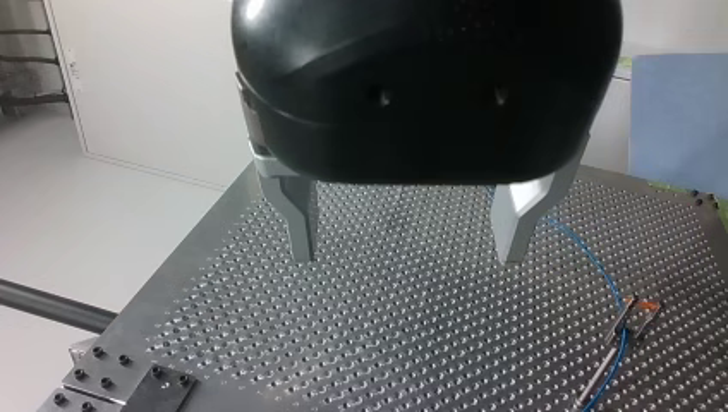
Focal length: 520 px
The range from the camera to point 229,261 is 69 cm.
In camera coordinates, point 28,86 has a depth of 212 cm.
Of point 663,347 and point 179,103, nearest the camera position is point 663,347.
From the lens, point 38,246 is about 162 cm away.
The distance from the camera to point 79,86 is 178 cm.
